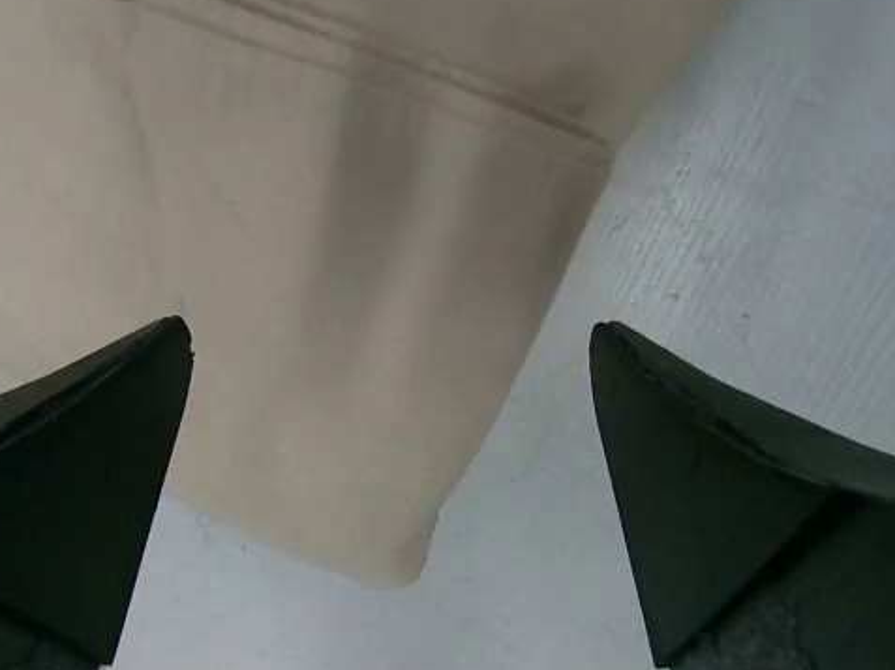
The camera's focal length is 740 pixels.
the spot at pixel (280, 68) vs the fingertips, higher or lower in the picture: higher
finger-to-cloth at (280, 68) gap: 138 mm
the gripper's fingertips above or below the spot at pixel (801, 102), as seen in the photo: below
